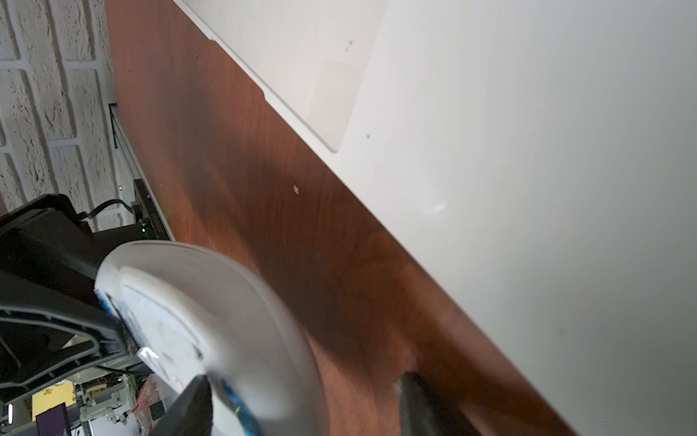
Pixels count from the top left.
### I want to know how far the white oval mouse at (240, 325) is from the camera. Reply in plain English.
In camera coordinates, the white oval mouse at (240, 325) has a depth of 9.3 cm.

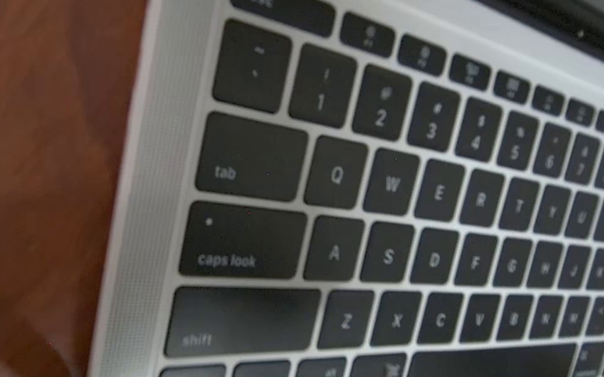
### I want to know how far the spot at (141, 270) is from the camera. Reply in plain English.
In camera coordinates, the spot at (141, 270) has a depth of 8.6 cm.

